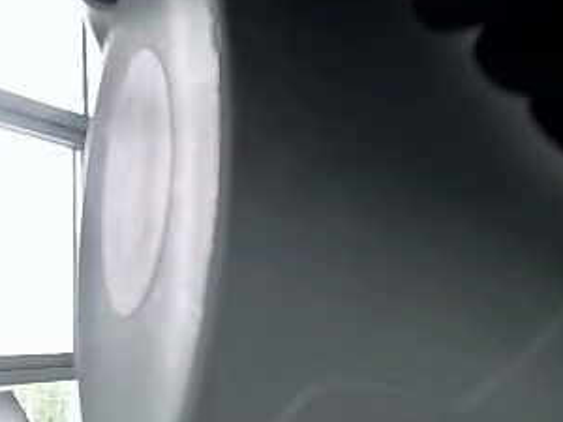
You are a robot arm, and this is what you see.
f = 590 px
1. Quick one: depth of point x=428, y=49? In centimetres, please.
7 cm or so.
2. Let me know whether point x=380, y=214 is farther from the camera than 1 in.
Yes
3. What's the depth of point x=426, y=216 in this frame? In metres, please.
Estimated at 0.07 m.
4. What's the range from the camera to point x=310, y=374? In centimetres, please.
It's 6 cm away.
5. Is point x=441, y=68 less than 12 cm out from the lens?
Yes
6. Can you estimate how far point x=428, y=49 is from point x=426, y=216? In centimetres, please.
It comes to 2 cm.
